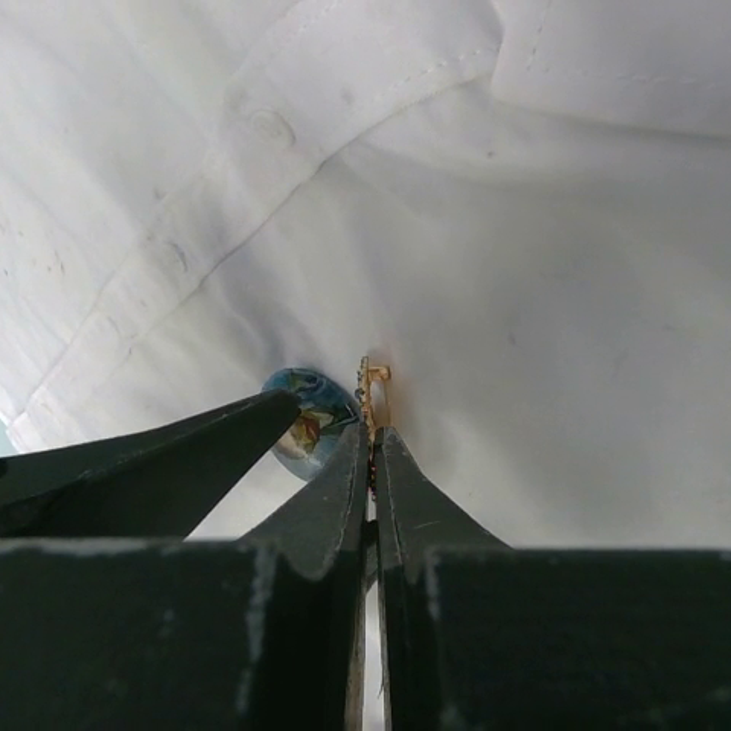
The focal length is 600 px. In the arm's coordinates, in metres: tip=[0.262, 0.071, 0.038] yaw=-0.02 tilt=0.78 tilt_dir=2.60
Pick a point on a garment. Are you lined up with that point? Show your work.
Garment: at (576, 212)
Going straight down, the gripper lands at: (427, 399)
Offset right in the image ≈ 0.035 m
Offset up in the image ≈ 0.059 m
Image right, in the arm's axes = (cos(yaw), sin(yaw)) = (cos(-0.02), sin(-0.02)) = (1.000, -0.020)
Image up, in the arm's axes = (-sin(yaw), cos(yaw)) = (0.020, 1.000)
Move = offset right × image right + offset up × image up = 0.035 × (1.000, -0.020) + 0.059 × (0.020, 1.000) = (0.036, 0.058) m
Target = tip + move = (0.262, 0.071) + (0.036, 0.058) = (0.298, 0.129) m
Distance to move = √(0.036² + 0.058²) = 0.068 m
Lined up (within 0.02 m)? 0.068 ≥ 0.02, so no
